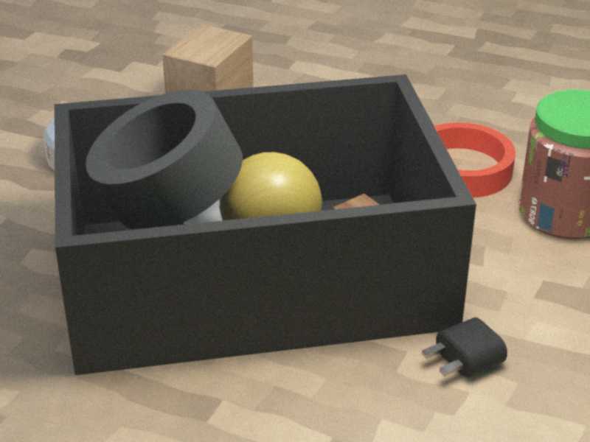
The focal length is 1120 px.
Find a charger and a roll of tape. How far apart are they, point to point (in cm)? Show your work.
Charger: at (468, 348), depth ≈ 82.6 cm
Roll of tape: at (172, 174), depth ≈ 79.4 cm
Difference across the image ≈ 25.0 cm
Depth difference = 82.6 − 79.4 = 3.2 cm
Total distance = √(difference across the image² + depth difference²) = √(25.0² + 3.2²) = 25.2 cm
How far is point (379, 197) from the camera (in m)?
1.022
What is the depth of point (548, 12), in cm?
134.7
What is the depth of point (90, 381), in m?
0.830
